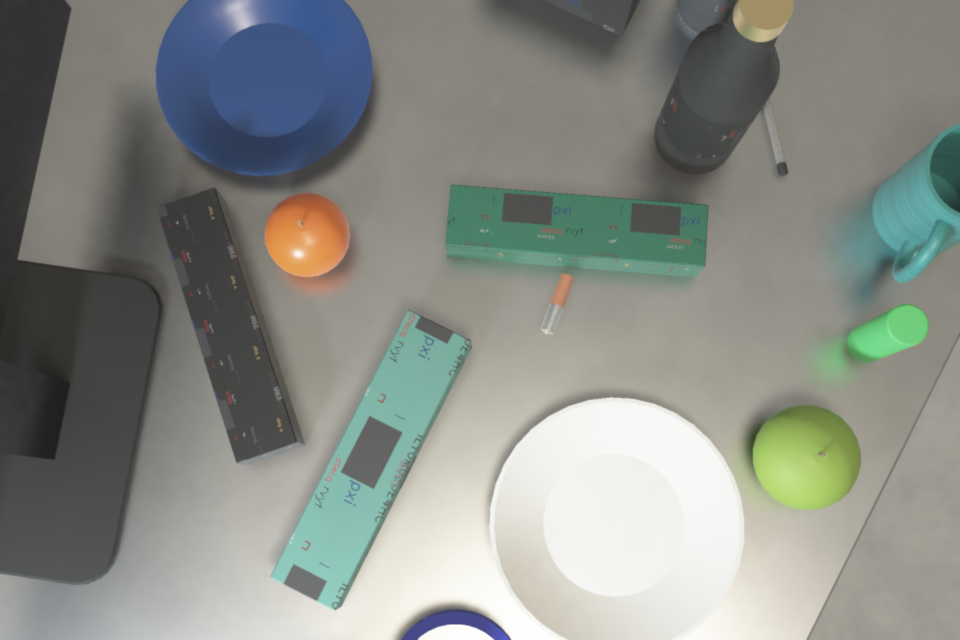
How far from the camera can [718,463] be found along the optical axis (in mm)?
824

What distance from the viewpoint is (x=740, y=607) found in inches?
32.70

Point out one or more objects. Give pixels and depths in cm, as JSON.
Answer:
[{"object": "plate", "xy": [616, 523], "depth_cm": 83.6}, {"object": "box", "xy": [372, 461], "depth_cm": 81.0}]

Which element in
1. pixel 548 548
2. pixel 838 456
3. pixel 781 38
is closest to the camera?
pixel 838 456

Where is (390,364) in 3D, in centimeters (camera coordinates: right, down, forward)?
(-6.1, 3.1, 82.0)

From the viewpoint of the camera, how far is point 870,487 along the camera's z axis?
843 millimetres

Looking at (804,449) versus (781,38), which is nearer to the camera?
(804,449)

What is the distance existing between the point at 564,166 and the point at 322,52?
20.0 cm

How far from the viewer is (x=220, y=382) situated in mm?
819

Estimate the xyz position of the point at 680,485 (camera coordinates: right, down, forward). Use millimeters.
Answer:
(141, 116, 838)

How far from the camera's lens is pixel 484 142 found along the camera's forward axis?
0.89 metres

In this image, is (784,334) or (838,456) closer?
(838,456)

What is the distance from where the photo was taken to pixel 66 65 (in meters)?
0.90

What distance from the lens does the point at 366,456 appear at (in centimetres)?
81.0

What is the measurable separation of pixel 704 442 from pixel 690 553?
7.8cm

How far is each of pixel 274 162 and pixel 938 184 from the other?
48.5cm

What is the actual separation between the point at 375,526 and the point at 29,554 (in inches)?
9.65

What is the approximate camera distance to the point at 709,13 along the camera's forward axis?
2.809 feet
